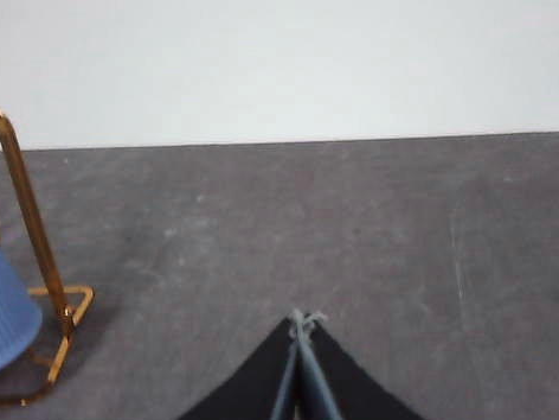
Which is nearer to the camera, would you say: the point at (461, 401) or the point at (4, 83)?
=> the point at (461, 401)
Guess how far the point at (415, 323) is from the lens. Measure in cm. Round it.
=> 39cm
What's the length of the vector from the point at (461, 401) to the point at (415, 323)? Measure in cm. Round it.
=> 8cm
